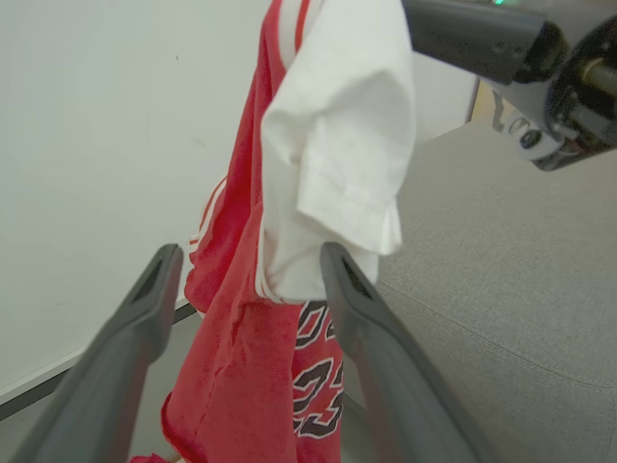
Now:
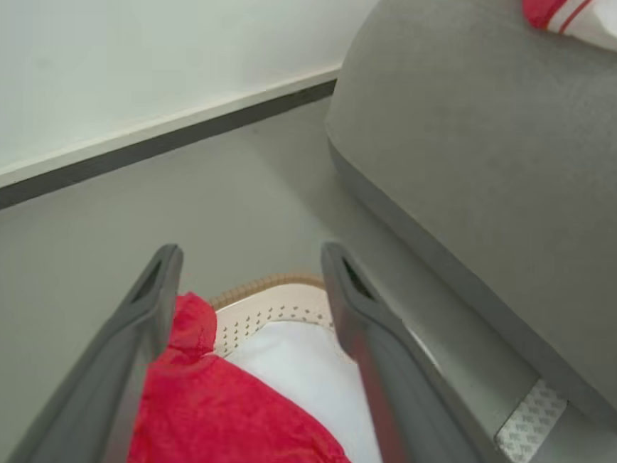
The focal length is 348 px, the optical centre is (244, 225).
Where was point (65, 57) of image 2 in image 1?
[79, 292]
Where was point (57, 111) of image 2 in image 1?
[72, 325]
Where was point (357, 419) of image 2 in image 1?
out of view
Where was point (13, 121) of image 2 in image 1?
[43, 336]
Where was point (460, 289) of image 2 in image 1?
[363, 416]
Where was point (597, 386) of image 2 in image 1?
out of view
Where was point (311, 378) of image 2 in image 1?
out of view
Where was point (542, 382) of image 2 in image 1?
out of view
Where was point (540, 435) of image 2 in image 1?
out of view
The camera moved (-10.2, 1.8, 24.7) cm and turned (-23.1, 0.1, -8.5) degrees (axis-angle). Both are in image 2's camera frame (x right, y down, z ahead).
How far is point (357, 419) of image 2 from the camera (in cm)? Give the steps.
Same point in image 1: out of view, so can't triangulate
Depth ≈ 32.2 cm
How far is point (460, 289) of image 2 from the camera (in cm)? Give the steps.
Same point in image 1: (363, 416)
Lens distortion: small
Without the rotation = (363, 416) rotated by (23.1, -0.1, 8.5) degrees = (331, 273)
Shift in x = 331 − 460 = -129 px
Pixels from centre = 331 − 244 = 87 px
Depth = (focal length × move right − pixels from centre × move ahead) ÷ shift = (348 × (-10.2) − 87 × 24.7) ÷ (-129) = (-3549.6 − 2148.9) ÷ (-129) = -5698.5 ÷ (-129) = 44.2 cm
